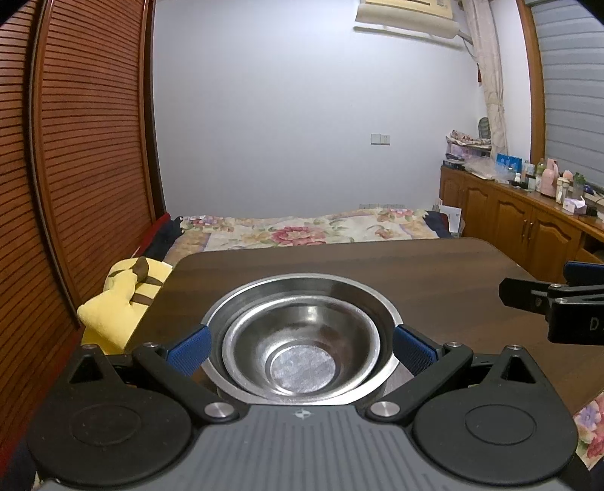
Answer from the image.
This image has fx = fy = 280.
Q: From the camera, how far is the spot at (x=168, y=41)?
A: Roughly 5.2 feet
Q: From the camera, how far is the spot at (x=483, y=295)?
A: Roughly 1.2 feet
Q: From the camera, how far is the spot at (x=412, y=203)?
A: Roughly 7.7 feet
